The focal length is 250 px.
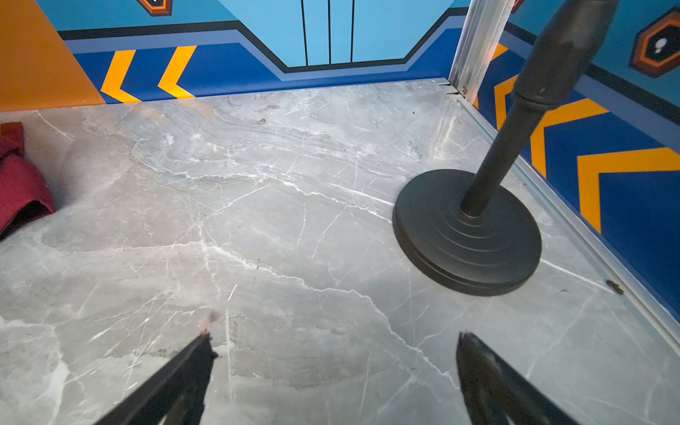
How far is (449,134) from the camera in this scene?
31.0 centimetres

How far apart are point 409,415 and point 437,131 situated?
27.6 cm

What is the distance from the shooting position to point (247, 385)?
0.149 metres

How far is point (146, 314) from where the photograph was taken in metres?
0.172

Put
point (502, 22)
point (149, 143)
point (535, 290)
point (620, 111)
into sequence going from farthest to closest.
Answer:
point (502, 22)
point (149, 143)
point (620, 111)
point (535, 290)

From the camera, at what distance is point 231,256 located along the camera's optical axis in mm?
202

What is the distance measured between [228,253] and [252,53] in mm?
309

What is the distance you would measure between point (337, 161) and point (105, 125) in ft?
1.031

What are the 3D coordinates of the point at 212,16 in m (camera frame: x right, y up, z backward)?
(-0.175, 0.252, -0.330)

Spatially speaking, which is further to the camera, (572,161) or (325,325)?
(572,161)

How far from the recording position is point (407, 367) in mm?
157

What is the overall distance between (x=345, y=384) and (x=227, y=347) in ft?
0.255

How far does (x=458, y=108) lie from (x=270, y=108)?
263mm

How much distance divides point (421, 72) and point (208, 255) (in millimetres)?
433

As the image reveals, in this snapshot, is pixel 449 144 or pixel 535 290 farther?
pixel 449 144

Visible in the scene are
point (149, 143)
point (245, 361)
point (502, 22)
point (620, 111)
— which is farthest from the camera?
point (502, 22)

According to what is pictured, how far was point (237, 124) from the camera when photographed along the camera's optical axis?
1.047 ft

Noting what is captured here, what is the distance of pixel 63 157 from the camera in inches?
10.90

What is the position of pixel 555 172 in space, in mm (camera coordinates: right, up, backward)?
(269, 47, -317)

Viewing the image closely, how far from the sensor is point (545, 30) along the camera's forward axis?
0.380 feet

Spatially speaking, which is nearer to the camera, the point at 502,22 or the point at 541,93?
the point at 541,93

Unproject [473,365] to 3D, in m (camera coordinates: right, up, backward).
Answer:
(0.045, -0.048, -0.087)

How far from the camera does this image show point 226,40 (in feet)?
1.158
